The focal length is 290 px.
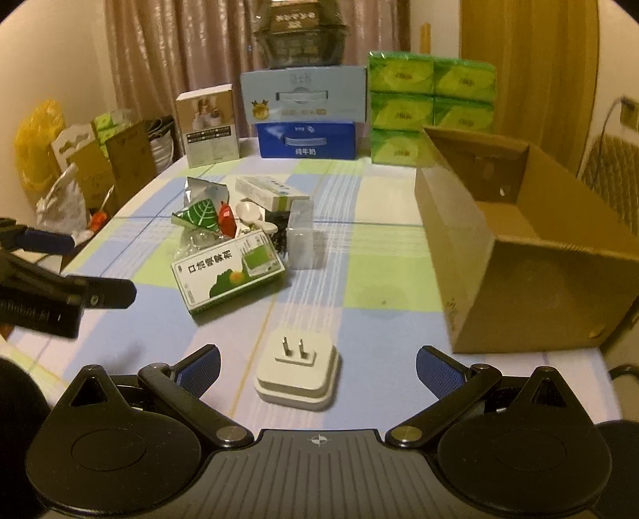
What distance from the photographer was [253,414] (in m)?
0.24

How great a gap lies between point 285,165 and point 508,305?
1.836ft

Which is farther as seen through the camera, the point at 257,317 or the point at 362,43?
the point at 362,43

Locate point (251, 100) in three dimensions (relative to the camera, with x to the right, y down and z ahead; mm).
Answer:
(-145, -385, 559)

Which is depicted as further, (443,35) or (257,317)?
(443,35)

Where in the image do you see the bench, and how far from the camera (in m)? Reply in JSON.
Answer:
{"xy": [383, 248], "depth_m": 0.410}

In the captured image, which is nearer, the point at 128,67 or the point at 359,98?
the point at 359,98

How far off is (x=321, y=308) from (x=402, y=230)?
0.627 ft

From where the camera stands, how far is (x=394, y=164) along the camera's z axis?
1.962ft

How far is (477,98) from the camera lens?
45.1cm

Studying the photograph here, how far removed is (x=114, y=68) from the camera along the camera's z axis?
1229 mm

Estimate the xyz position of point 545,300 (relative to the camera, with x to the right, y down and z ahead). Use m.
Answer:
(0.184, 0.019, 0.190)

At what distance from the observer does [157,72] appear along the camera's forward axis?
1.25 meters

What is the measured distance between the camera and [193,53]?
120.2 cm

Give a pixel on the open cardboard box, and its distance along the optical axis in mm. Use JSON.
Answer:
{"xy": [531, 280], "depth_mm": 180}

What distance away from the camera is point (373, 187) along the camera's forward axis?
0.54m

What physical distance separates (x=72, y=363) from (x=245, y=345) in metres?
0.25

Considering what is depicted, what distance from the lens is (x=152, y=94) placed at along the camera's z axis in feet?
4.53

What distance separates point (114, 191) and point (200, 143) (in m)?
0.73

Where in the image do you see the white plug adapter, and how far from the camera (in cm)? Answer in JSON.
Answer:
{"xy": [298, 369], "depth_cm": 24.1}
